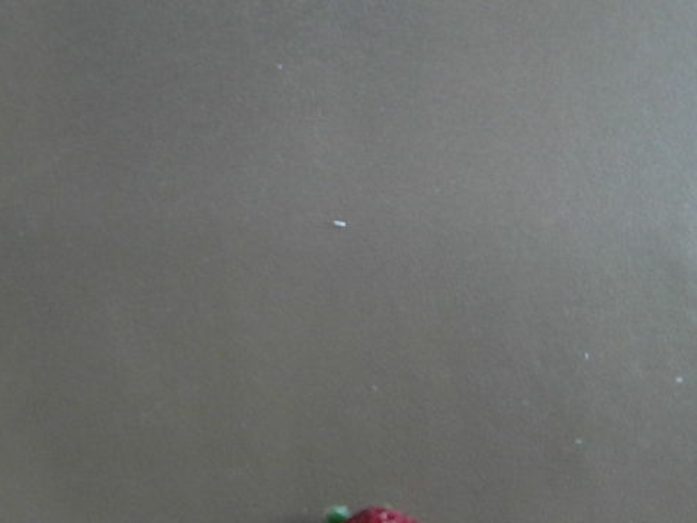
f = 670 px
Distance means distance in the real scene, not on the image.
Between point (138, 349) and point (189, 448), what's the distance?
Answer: Around 2.6 cm
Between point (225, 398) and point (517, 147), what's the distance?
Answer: Around 9.6 cm
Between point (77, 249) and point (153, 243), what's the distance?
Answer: Around 1.8 cm
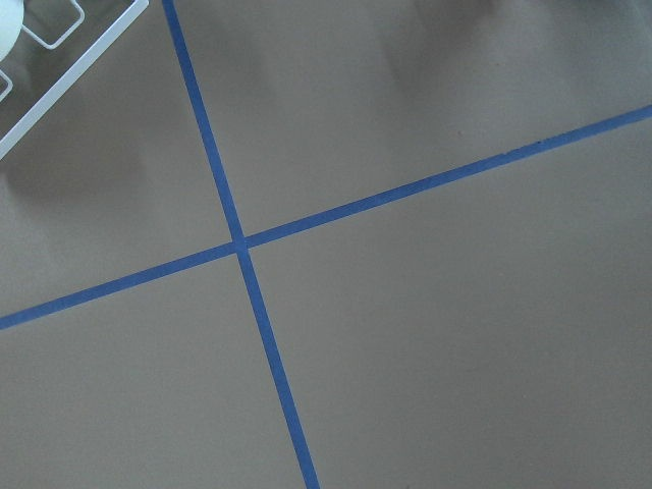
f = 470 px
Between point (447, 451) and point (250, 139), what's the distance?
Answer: Around 30.0 cm
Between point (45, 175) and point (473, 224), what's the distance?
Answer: Around 36.4 cm
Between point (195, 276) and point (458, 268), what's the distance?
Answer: Around 21.6 cm
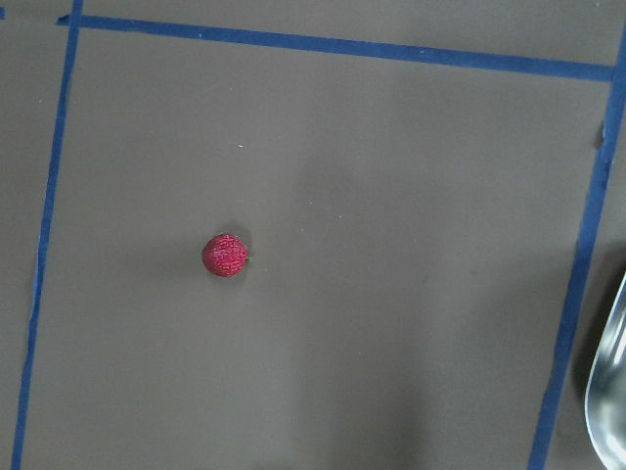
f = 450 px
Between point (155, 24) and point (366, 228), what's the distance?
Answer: Around 22.5 cm
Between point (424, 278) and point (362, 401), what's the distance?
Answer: Around 9.8 cm
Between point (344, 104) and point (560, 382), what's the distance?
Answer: Around 23.2 cm
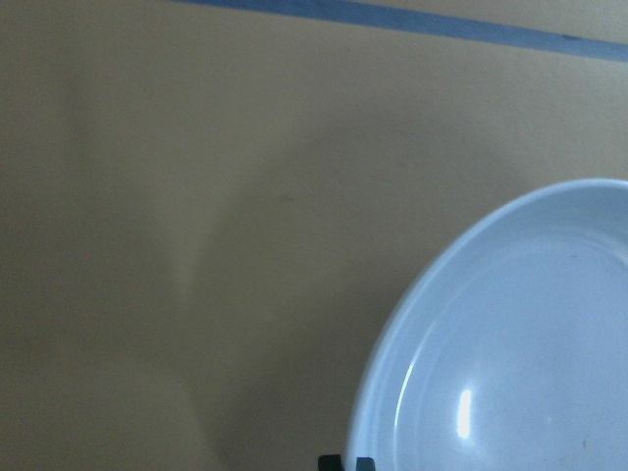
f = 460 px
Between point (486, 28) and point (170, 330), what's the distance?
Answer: Around 20.5 cm
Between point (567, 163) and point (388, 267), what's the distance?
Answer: Around 12.4 cm
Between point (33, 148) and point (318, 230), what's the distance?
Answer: Around 11.3 cm
